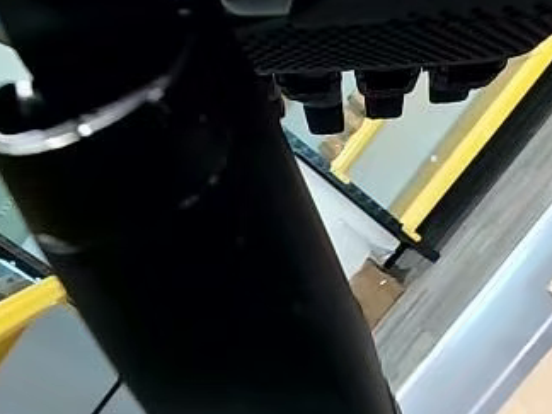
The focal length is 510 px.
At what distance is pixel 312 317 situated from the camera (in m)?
0.065

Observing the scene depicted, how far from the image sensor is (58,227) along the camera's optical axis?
58 millimetres

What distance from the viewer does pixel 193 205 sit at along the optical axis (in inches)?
2.20

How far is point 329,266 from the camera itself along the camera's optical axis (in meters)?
0.067

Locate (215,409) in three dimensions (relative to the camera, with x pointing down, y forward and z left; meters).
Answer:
(0.027, 0.067, 0.008)

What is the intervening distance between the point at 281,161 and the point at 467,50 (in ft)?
0.100

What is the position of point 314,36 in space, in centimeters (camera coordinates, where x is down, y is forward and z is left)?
(-2.1, 6.6, -0.5)

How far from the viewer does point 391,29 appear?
2.52 inches

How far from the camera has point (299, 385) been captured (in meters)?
0.067

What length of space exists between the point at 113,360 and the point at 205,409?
0.044ft

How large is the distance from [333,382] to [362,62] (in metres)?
0.045

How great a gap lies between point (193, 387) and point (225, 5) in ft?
0.149

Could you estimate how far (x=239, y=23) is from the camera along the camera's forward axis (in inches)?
2.45

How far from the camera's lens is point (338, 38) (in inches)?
2.61

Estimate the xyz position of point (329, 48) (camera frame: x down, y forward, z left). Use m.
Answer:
(-0.021, 0.069, -0.007)

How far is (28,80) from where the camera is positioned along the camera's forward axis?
0.058 metres
